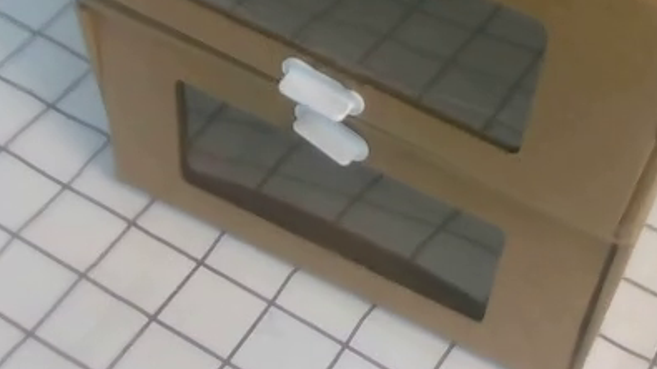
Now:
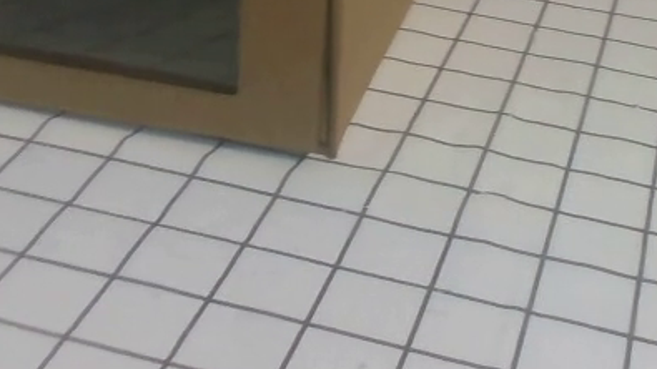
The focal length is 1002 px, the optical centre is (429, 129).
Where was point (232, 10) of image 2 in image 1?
[490, 264]
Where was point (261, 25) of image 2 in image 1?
[519, 286]
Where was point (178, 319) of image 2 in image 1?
out of view
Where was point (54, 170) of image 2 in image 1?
[291, 355]
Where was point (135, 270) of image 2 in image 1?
out of view
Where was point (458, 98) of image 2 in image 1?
out of view
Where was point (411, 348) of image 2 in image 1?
out of view
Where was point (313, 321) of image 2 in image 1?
out of view
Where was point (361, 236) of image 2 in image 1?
out of view
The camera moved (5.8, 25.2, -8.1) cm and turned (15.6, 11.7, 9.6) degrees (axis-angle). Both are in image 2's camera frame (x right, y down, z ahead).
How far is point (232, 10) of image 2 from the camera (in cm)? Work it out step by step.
Match in image 1: (490, 264)
Lens distortion: small
Without the rotation = (490, 264) rotated by (-15.6, -11.7, -9.6) degrees = (329, 566)
Disparity in y = 566 - 10 = 556 px
Pixels from centre = 566 - 129 = 437 px
Depth = (focal length · move down - pixels from centre · move ahead) / disparity = (1002 · 25.2 - 437 · (-8.1)) / 556 = (25250.4 - (-3539.7)) / 556 = 28790.1 / 556 = 51.8 cm
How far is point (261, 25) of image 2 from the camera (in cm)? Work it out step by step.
Match in image 1: (519, 286)
Lens distortion: small
Without the rotation = (519, 286) rotated by (-15.6, -11.7, -9.6) degrees = (364, 584)
Disparity in y = 584 - 25 = 559 px
Pixels from centre = 584 - 129 = 455 px
Depth = (focal length · move down - pixels from centre · move ahead) / disparity = (1002 · 25.2 - 455 · (-8.1)) / 559 = (25250.4 - (-3685.5)) / 559 = 28935.9 / 559 = 51.8 cm
